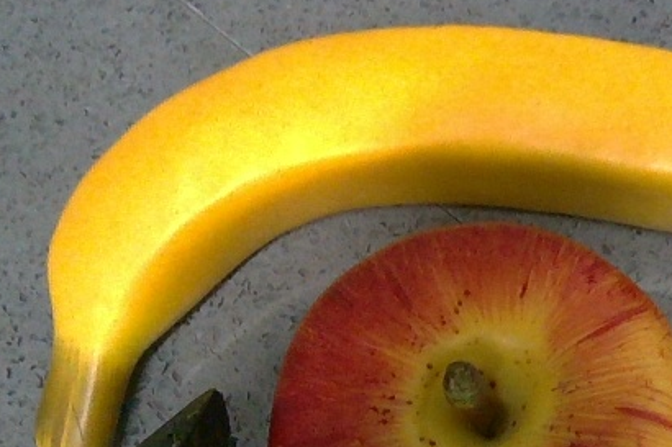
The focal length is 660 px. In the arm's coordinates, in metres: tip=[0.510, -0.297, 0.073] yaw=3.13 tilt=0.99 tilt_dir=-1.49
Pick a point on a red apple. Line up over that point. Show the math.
Red apple: at (489, 431)
Going straight down, the gripper lands at: (488, 397)
Offset right in the image ≈ 0.000 m
Offset up in the image ≈ -0.008 m
Image right, in the arm's axes = (cos(yaw), sin(yaw)) = (cos(3.13), sin(3.13)) = (-1.000, 0.012)
Image up, in the arm's axes = (-sin(yaw), cos(yaw)) = (-0.012, -1.000)
Move = offset right × image right + offset up × image up = 0.000 × (-1.000, 0.012) + (-0.008) × (-0.012, -1.000) = (0.000, 0.008) m
New position = tip + move = (0.510, -0.297) + (0.000, 0.008) = (0.510, -0.289) m
Length of the move = √(0.000² + 0.008²) = 0.008 m
Lined up before moving (within 0.02 m)? 0.008 < 0.02, so yes
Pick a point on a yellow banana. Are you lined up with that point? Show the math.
Yellow banana: at (449, 143)
Going straight down, the gripper lands at: (488, 397)
Offset right in the image ≈ -0.008 m
Offset up in the image ≈ 0.057 m
Image right, in the arm's axes = (cos(yaw), sin(yaw)) = (cos(3.13), sin(3.13)) = (-1.000, 0.012)
Image up, in the arm's axes = (-sin(yaw), cos(yaw)) = (-0.012, -1.000)
Move = offset right × image right + offset up × image up = -0.008 × (-1.000, 0.012) + 0.057 × (-0.012, -1.000) = (0.007, -0.057) m
New position = tip + move = (0.510, -0.297) + (0.007, -0.057) = (0.517, -0.354) m
Length of the move = √(0.007² + (-0.057)²) = 0.057 m
Lined up (within 0.02 m)? 0.057 ≥ 0.02, so no
